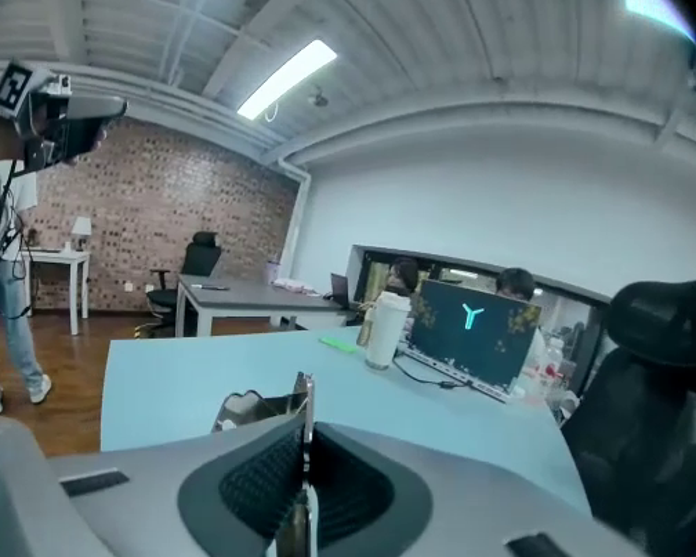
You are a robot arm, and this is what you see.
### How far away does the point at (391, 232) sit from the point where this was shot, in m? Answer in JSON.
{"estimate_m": 2.18}

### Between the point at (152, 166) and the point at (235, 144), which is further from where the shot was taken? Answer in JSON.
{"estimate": "point at (235, 144)"}

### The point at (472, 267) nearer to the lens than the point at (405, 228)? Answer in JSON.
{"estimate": true}

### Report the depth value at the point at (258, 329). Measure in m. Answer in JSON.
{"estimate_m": 2.34}

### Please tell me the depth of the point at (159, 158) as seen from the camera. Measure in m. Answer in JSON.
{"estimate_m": 1.55}

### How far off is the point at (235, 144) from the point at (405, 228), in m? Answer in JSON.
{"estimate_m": 2.29}

